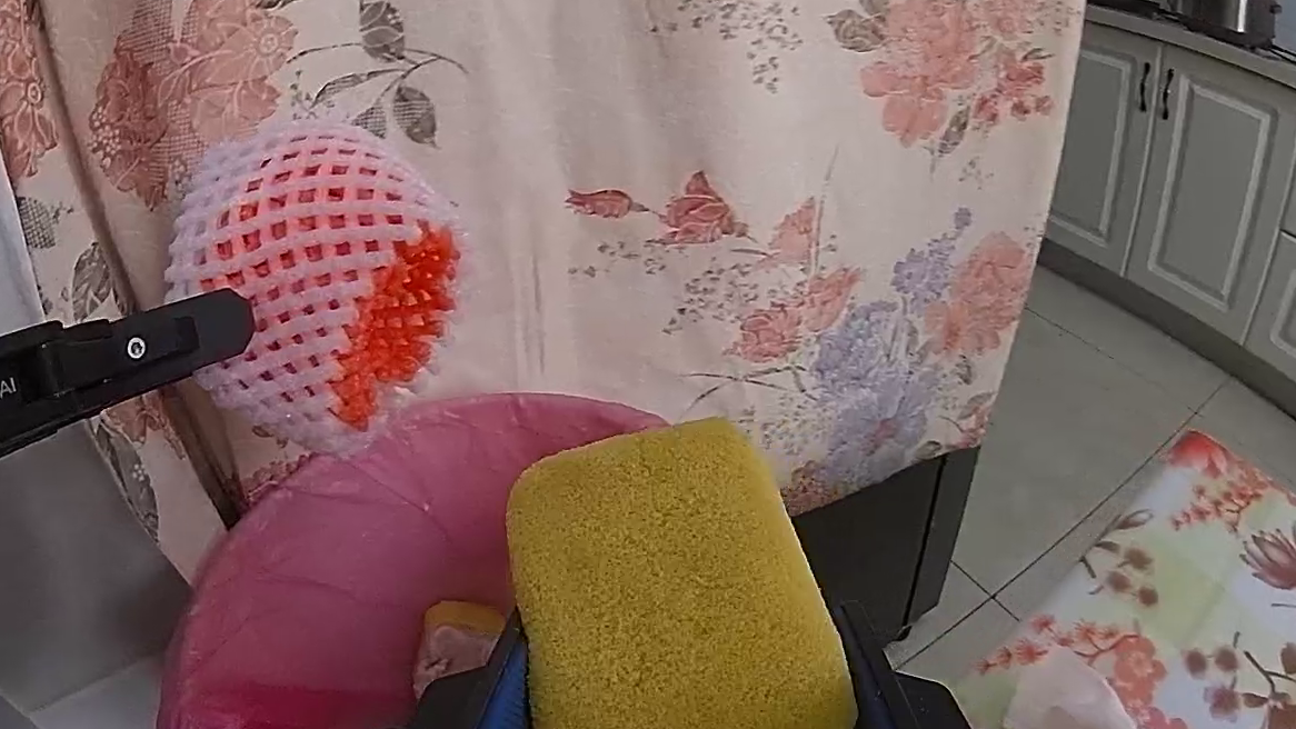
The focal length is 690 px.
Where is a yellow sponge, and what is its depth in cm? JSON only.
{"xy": [673, 620], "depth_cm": 10.1}
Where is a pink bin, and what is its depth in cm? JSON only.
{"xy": [295, 598], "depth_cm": 29.6}
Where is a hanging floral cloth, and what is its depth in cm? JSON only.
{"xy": [572, 53], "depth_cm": 28.4}
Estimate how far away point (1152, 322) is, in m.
1.46
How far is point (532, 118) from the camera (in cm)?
29.6
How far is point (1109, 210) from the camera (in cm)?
143.3
